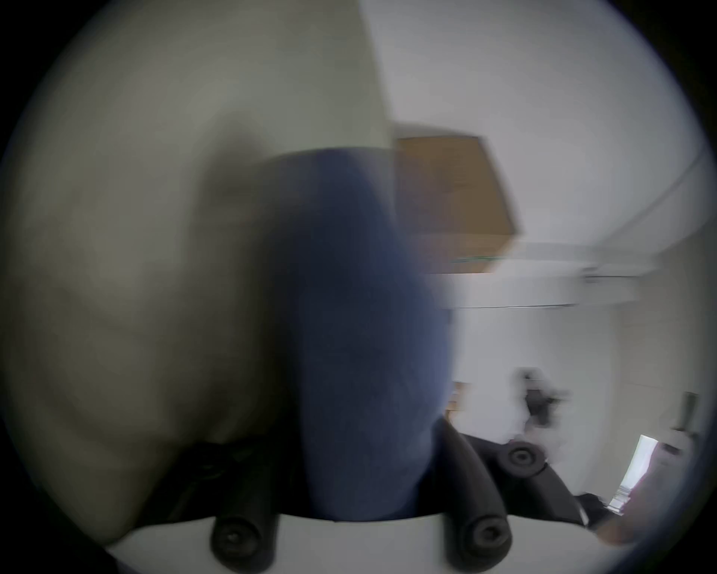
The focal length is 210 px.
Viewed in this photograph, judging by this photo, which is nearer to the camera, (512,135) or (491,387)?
(512,135)

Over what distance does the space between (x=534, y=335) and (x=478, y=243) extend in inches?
133.48

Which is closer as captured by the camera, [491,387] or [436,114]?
[436,114]

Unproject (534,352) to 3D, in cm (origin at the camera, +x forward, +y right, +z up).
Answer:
(272.2, 301.0, -111.6)

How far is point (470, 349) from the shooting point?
10.214 ft

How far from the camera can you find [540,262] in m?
2.08

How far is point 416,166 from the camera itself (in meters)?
0.88

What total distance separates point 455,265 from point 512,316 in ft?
9.65

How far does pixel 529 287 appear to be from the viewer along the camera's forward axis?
2872 millimetres

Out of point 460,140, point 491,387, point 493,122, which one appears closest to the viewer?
point 493,122

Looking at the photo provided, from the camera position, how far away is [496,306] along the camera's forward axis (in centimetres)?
304.8

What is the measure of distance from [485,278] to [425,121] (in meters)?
2.99

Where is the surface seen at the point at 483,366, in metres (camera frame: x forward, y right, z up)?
(2.972, 2.058, -1.296)

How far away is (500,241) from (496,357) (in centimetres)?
308.9

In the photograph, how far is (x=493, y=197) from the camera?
2.437ft

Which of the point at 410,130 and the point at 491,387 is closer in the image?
the point at 410,130

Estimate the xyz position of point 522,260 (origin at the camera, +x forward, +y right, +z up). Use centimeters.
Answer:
(208.0, 199.7, 33.8)

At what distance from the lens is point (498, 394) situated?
9.010 ft

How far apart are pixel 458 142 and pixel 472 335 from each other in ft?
10.18

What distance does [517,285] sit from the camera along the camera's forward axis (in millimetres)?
2960

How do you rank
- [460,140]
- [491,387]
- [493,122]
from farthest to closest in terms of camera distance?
[491,387] > [460,140] > [493,122]

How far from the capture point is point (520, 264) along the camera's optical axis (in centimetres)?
223.9

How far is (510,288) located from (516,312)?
0.46 metres
